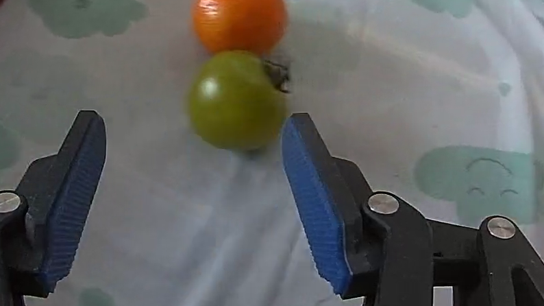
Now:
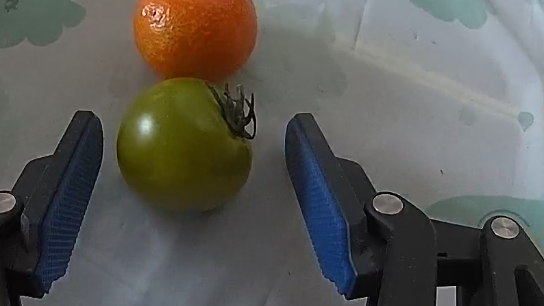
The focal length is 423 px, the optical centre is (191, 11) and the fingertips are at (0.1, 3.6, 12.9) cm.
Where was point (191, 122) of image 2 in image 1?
[246, 80]
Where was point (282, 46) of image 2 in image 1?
[305, 34]
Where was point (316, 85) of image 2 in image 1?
[334, 62]
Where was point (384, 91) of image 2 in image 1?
[387, 68]
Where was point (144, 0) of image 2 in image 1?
out of view
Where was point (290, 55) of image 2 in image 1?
[311, 40]
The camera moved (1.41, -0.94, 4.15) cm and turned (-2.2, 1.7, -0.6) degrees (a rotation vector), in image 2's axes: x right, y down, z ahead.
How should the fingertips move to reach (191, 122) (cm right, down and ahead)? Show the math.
Same point in image 1: (246, 80)
Lens distortion: small
With the camera's turn undone = (246, 80) rotated by (2.2, -1.7, 0.6) degrees = (232, 64)
Parallax in y = 64 - 122 = -58 px
Pixels from centre = 64 - 11 = 53 px
Depth = (focal length * move down - pixels from centre * move ahead) / parallax = (423 * (-0.94) - 53 * 4.15) / (-58) = (-397.62 - 219.95) / (-58) = -617.57 / (-58) = 10.6 cm
Right of the camera = (x - centre x) * depth / focal length = (191 - 191) * 10.6 / 423 = 0.0 cm
Down from the camera = (y - centre y) * depth / focal length = (122 - 11) * 10.6 / 423 = 2.8 cm
Offset = (right, down, depth) - fingertips = (0.0, 2.8, 10.6) - (0.1, 3.6, 12.9) = (-0.1, -0.8, -2.3) cm
Between the fingers? maybe
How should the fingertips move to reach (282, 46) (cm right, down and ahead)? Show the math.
Same point in image 1: (305, 34)
Lens distortion: small
With the camera's turn undone = (305, 34) rotated by (2.2, -1.7, 0.6) degrees = (291, 19)
Parallax in y = 19 - 46 = -27 px
Pixels from centre = 19 - 11 = 8 px
Depth = (focal length * move down - pixels from centre * move ahead) / parallax = (423 * (-0.94) - 8 * 4.15) / (-27) = (-397.62 - 33.2) / (-27) = -430.82 / (-27) = 16.0 cm
Right of the camera = (x - centre x) * depth / focal length = (282 - 191) * 16.0 / 423 = 3.4 cm
Down from the camera = (y - centre y) * depth / focal length = (46 - 11) * 16.0 / 423 = 1.3 cm
Offset = (right, down, depth) - fingertips = (3.4, 1.3, 16.0) - (0.1, 3.6, 12.9) = (3.3, -2.3, 3.1) cm
Between the fingers? no
